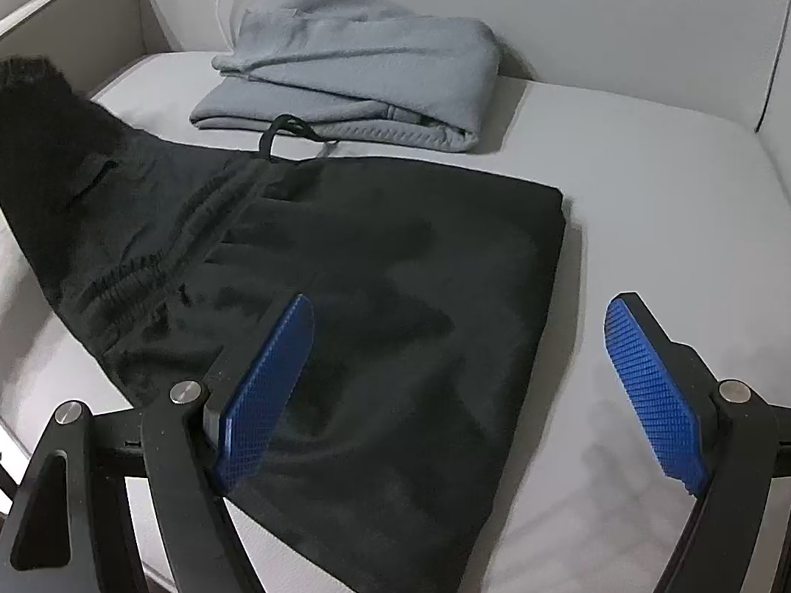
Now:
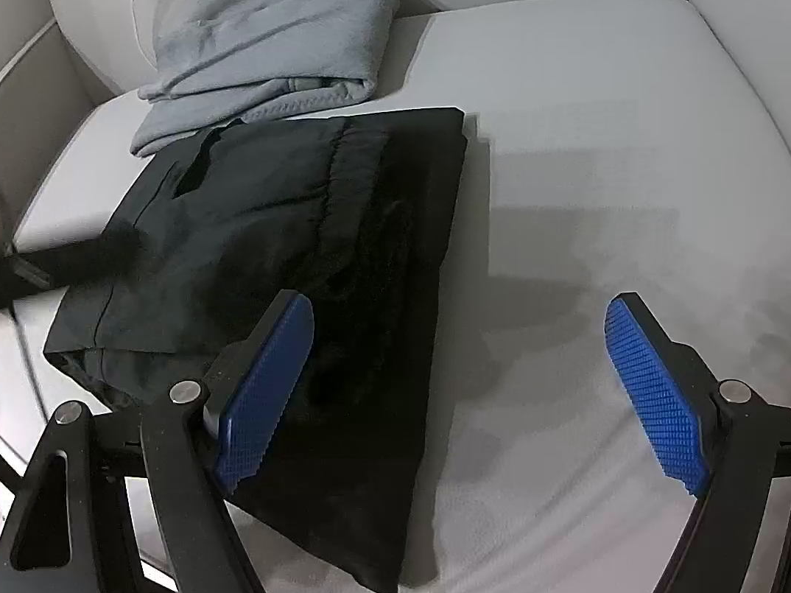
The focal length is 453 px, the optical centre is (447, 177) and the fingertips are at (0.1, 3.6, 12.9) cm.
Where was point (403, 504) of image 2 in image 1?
[461, 553]
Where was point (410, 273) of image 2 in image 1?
[504, 342]
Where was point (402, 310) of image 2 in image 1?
[494, 374]
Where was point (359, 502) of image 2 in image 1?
[411, 544]
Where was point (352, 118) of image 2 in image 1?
[458, 170]
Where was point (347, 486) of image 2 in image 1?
[406, 529]
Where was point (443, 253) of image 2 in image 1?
[540, 331]
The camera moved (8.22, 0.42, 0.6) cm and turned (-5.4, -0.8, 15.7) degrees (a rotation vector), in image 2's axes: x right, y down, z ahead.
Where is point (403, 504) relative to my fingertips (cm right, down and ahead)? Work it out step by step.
Match in image 1: (461, 553)
Lens distortion: too large to triangulate
Depth by eye ≈ 18.3 cm
Right of the camera ≈ -2.2 cm
Down from the camera ≈ 16.4 cm
Offset = (right, down, depth) − fingertips = (-2.2, 16.4, 18.3) − (0.1, 3.6, 12.9) = (-2.3, 12.8, 5.4) cm
Is that point where the fingertips would close? no
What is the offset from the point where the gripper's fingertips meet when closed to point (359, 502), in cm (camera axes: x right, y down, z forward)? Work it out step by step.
Match in image 1: (411, 544)
Lens distortion: too large to triangulate
Depth by eye ≈ 18.0 cm
Right of the camera ≈ -4.4 cm
Down from the camera ≈ 16.2 cm
Offset = (right, down, depth) − fingertips = (-4.4, 16.2, 18.0) − (0.1, 3.6, 12.9) = (-4.5, 12.6, 5.1) cm
Is that point where the fingertips would close? no
